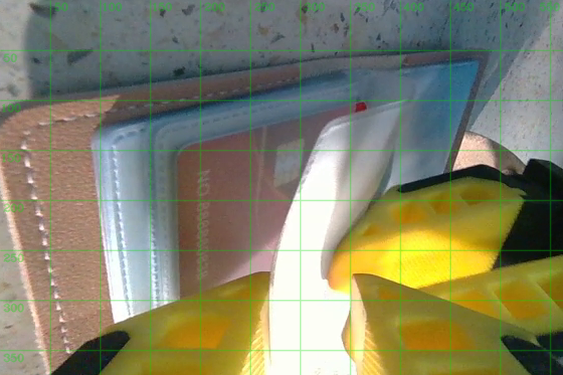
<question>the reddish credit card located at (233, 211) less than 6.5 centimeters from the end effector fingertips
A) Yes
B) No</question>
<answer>A) Yes</answer>
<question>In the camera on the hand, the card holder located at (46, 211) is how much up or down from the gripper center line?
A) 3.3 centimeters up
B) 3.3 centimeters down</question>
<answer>A) 3.3 centimeters up</answer>
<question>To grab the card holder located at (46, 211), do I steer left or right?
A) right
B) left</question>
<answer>B) left</answer>
